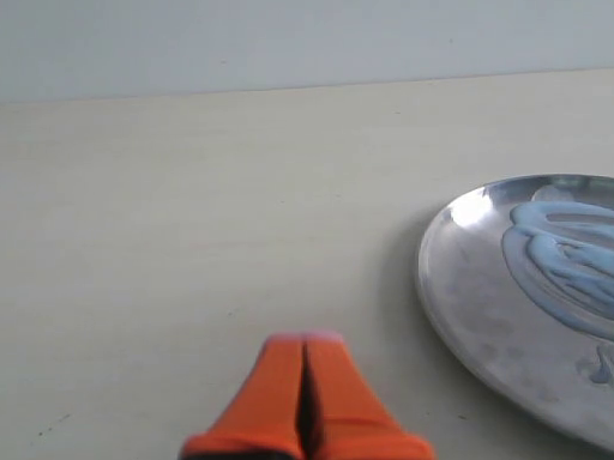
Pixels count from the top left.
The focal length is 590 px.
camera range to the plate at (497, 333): 13 in
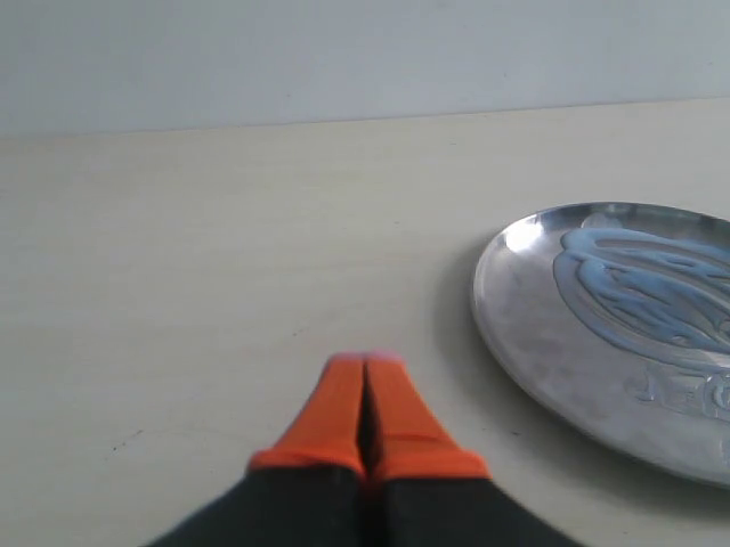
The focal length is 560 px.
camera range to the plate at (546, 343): 14 in
